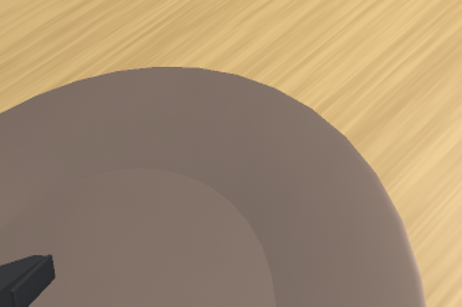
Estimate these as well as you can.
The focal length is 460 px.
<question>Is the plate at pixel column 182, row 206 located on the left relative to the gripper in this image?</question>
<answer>yes</answer>
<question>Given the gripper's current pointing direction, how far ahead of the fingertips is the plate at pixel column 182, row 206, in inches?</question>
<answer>about 3.9 inches</answer>
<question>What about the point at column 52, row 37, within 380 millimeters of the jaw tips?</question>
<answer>yes</answer>
